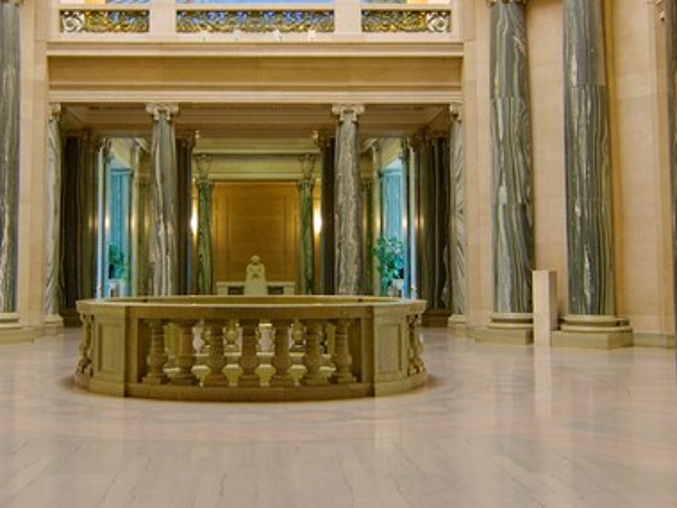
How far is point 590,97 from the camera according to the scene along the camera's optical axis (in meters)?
14.3

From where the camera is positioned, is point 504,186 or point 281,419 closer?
point 281,419

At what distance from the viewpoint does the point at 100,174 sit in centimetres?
2314

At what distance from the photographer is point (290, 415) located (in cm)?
717

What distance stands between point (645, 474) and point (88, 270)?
57.7 feet

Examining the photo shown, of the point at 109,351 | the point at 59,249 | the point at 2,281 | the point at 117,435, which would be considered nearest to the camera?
the point at 117,435

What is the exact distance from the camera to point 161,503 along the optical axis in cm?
437

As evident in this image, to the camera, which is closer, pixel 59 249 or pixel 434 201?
pixel 59 249

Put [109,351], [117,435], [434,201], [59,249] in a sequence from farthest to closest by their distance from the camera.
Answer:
[434,201] → [59,249] → [109,351] → [117,435]

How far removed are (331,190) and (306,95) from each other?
4.38 m

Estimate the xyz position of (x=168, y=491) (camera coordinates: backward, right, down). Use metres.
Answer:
(-4.63, -0.84, 1.15)

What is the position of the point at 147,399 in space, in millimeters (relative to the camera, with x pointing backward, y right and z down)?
(-7972, -1629, 1222)

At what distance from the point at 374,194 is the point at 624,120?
37.0 ft

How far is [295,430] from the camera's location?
6.51 m

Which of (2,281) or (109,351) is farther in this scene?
(2,281)

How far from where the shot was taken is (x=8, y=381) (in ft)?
30.0

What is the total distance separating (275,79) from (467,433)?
38.6ft

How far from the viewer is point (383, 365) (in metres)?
8.54

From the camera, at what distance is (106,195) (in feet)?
78.7

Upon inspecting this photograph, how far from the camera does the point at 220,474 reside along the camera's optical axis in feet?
16.5

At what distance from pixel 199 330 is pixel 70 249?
13077mm

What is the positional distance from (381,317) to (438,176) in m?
13.2

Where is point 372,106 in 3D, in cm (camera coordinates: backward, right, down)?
(-1748, 59, -274)
